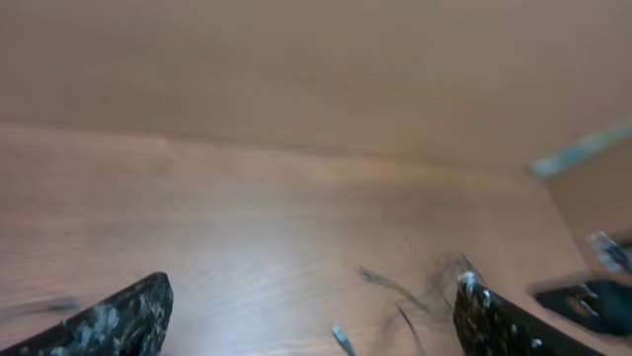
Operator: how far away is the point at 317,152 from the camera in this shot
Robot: 26.6in
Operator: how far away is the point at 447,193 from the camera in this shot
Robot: 32.9in
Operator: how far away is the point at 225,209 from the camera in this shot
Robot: 22.9in
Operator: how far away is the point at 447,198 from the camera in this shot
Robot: 32.5in
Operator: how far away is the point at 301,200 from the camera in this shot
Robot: 25.7in
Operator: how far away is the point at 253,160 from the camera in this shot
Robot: 25.6in
